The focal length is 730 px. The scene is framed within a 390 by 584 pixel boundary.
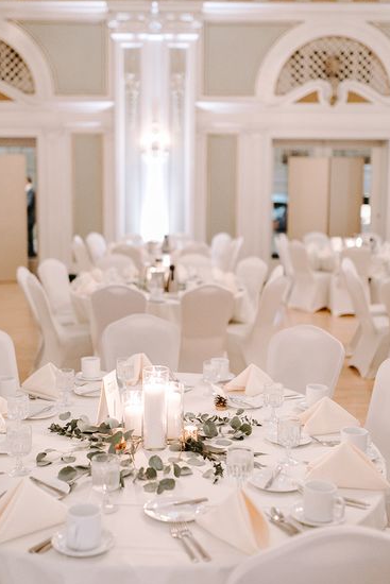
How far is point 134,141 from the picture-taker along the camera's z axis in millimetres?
11196

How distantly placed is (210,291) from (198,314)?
19 cm

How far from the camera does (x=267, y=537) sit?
1821 millimetres

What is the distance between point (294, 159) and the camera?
39.3 ft

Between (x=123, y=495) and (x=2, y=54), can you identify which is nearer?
(x=123, y=495)

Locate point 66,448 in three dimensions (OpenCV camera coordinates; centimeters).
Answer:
(-43, 52, 243)

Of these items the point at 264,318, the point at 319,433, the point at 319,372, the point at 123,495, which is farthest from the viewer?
the point at 264,318

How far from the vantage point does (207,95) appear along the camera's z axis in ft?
37.0

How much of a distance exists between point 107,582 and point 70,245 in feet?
32.9

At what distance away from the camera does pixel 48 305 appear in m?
5.17

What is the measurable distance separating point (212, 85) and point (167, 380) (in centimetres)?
947

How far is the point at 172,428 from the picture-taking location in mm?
2483

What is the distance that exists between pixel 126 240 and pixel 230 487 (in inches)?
341

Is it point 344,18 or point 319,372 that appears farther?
point 344,18

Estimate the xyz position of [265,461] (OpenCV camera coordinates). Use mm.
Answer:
(225, 543, 2361)

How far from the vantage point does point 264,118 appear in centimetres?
1134

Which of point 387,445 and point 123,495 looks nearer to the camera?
point 123,495

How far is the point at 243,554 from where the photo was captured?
1.77 meters

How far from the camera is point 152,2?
10830mm

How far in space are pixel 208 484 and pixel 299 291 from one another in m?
7.35

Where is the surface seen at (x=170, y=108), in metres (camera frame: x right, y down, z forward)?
(-0.37, -2.80, 11.16)

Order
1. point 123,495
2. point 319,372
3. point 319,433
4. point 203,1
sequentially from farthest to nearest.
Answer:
point 203,1, point 319,372, point 319,433, point 123,495

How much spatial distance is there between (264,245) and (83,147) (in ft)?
10.6
